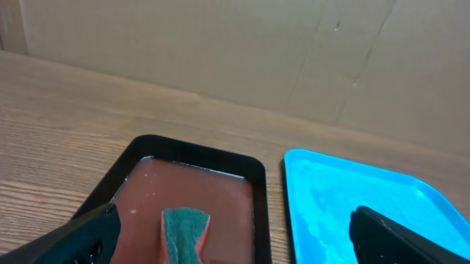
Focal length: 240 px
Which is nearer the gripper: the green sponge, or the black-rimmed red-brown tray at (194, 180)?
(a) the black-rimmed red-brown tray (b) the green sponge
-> b
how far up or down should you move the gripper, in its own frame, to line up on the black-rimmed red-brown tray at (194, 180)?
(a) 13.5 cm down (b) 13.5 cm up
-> a
